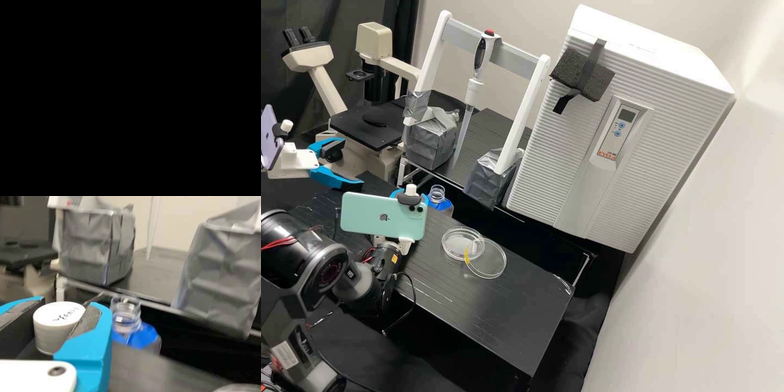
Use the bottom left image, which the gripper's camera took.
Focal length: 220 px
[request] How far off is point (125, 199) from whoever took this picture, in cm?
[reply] 88.4 cm
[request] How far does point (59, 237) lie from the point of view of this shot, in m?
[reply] 0.366 m
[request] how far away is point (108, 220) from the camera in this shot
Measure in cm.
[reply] 32.2 cm
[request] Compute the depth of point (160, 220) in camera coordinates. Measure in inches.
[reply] 33.1 in
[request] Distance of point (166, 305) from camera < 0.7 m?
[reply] yes
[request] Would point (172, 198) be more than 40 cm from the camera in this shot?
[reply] yes
